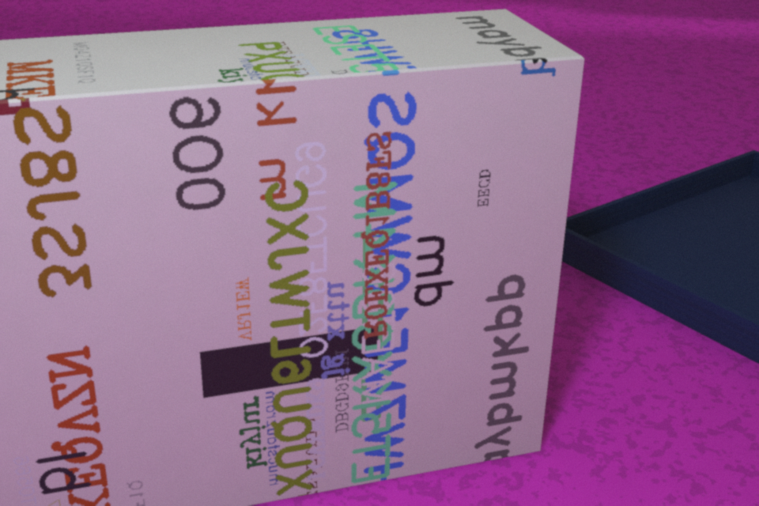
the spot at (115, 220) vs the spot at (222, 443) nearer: The spot at (115, 220).
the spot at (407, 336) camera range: 0.347 metres.
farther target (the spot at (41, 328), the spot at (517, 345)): The spot at (517, 345).
